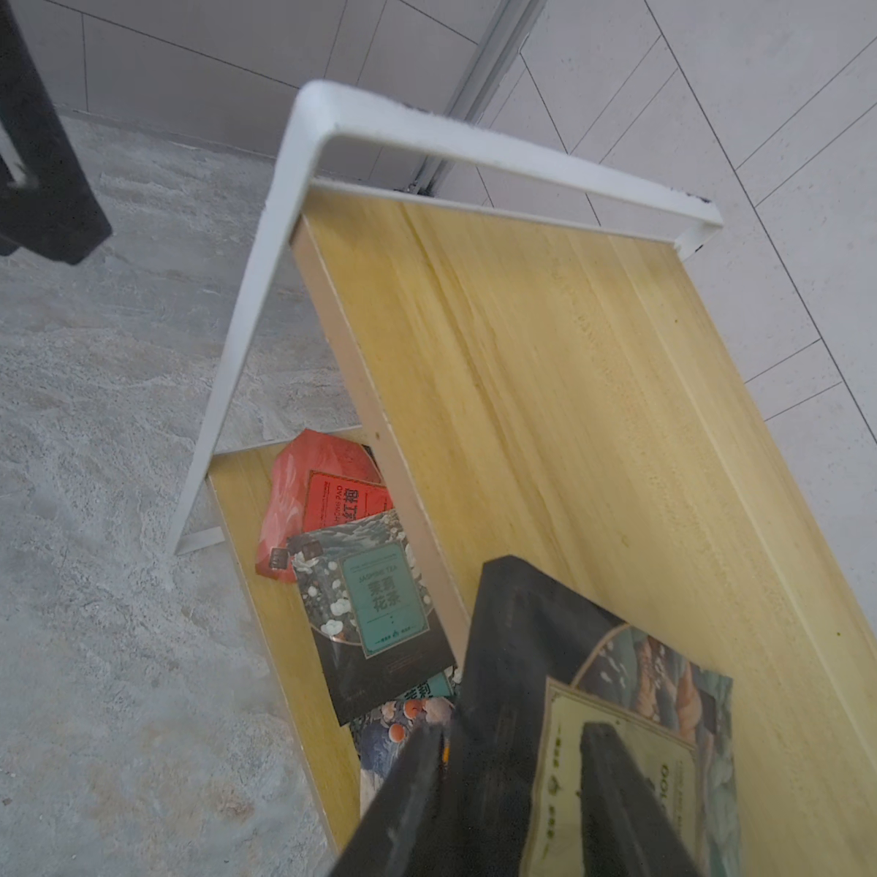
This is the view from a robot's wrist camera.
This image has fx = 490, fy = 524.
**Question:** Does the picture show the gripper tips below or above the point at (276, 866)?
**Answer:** above

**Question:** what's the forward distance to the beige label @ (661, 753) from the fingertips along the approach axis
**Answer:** about 6 mm

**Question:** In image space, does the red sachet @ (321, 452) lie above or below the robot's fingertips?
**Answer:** above

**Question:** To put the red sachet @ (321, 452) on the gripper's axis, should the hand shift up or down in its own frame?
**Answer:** down

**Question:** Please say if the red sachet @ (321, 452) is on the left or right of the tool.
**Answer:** left

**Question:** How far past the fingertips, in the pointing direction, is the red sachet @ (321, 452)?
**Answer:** about 189 mm

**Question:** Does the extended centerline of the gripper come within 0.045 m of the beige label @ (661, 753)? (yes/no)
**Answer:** yes

